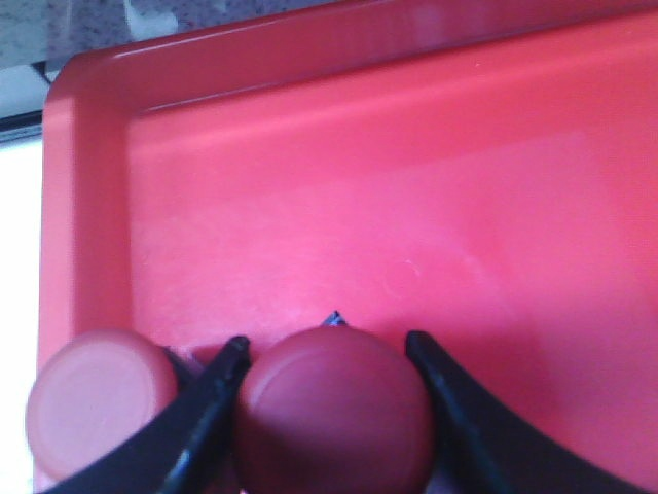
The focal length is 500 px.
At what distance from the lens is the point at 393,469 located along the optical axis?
0.272 feet

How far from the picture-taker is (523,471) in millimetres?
64

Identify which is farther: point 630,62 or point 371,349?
point 630,62

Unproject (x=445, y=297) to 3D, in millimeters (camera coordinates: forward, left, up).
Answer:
(207, -49, -26)

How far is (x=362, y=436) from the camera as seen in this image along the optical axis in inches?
3.34

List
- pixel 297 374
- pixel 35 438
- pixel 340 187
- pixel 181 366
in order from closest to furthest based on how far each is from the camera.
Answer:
pixel 297 374 < pixel 35 438 < pixel 181 366 < pixel 340 187

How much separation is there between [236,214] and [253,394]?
0.15 m

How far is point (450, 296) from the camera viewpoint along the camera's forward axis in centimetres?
20.7

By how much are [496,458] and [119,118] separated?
22.5cm

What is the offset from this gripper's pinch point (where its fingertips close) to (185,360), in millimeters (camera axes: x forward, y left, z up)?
(63, 53, -12)

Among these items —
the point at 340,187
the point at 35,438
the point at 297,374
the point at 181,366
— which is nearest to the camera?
the point at 297,374

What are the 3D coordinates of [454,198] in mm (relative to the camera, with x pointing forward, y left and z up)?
(221, -56, 16)

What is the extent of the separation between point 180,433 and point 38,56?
6.95 inches

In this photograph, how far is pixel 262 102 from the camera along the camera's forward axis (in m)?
0.24

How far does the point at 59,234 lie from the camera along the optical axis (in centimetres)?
19.8

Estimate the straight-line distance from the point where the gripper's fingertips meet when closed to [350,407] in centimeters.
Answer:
3.0

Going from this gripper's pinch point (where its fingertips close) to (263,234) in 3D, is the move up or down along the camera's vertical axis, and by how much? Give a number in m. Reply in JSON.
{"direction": "up", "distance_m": 0.032}

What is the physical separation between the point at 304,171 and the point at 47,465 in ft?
0.49

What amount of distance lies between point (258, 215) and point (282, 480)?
0.504ft

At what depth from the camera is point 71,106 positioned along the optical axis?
21.9 centimetres

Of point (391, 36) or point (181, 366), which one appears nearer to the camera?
point (181, 366)

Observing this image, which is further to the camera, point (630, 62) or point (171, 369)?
point (630, 62)

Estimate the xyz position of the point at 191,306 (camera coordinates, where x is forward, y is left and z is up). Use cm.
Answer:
(21.4, 5.7, -3.0)

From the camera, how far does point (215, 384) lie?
3.53 inches

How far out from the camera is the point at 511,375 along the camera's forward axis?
19.4cm

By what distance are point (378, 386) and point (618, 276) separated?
0.16 meters

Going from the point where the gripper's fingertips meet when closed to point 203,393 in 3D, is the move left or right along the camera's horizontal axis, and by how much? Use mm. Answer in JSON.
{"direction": "left", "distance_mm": 24}
